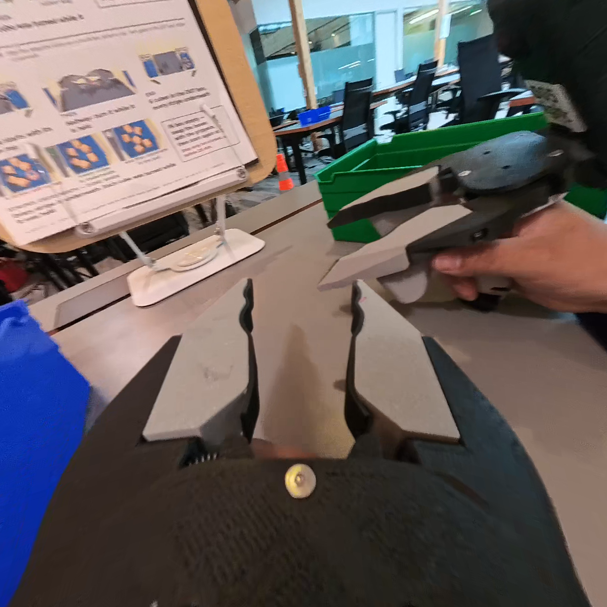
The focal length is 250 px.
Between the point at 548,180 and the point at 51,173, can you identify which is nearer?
the point at 548,180

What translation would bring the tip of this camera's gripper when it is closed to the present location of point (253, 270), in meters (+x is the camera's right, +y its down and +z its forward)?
(-0.076, -0.036, 0.237)

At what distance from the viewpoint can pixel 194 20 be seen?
301 mm

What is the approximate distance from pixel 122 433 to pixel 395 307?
0.240 metres

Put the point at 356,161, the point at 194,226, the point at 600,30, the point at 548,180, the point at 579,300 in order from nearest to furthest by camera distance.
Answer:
1. the point at 600,30
2. the point at 548,180
3. the point at 579,300
4. the point at 356,161
5. the point at 194,226

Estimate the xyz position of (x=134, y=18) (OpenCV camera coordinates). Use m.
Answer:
(-0.184, -0.310, 0.277)

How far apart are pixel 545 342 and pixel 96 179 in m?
0.454

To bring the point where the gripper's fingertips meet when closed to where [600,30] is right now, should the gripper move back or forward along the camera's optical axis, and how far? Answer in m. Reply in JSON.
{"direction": "back", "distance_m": 0.052}

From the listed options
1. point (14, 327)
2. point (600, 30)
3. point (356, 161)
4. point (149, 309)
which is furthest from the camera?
point (356, 161)

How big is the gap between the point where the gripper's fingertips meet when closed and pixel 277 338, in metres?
0.123

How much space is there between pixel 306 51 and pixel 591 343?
6.758 m

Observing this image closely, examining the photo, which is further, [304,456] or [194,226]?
[194,226]

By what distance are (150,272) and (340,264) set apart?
16.64 inches

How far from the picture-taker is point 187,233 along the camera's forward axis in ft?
6.146

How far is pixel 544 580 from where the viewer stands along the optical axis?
4.1 centimetres

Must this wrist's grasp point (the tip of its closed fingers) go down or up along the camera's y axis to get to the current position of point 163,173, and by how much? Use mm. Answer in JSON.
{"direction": "up", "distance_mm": 143}

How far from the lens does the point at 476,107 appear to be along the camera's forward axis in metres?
1.692

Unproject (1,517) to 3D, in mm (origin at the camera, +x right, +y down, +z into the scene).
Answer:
(-149, 106, 126)

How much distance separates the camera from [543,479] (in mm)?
133

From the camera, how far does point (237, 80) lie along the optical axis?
0.334 metres

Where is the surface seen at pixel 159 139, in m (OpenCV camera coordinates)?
(-0.173, -0.196, 0.305)

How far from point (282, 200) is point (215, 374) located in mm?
645

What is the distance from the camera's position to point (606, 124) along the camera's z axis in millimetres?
119

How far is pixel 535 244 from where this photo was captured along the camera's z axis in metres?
0.158

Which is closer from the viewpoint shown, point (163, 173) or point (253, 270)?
point (163, 173)

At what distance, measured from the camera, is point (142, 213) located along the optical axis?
298 millimetres

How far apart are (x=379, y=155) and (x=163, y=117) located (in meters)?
0.352
